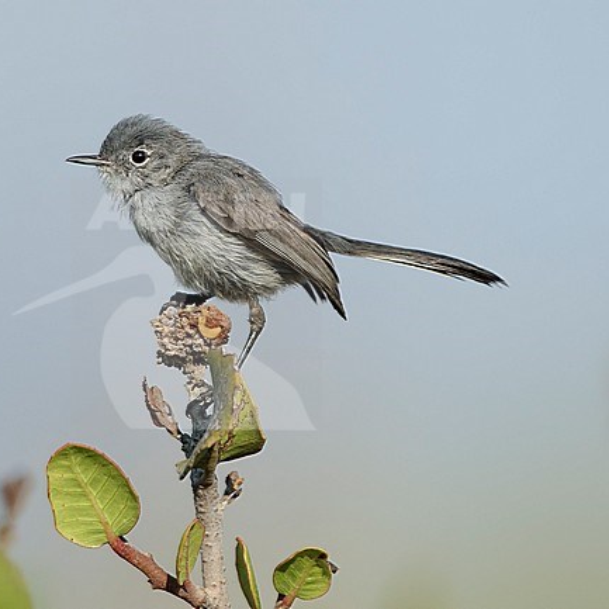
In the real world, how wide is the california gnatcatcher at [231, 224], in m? Maybe 0.034 meters.
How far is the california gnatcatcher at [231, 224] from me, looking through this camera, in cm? It's about 38.9 centimeters away.
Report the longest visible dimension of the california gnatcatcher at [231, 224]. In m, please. Looks like 0.107 meters.
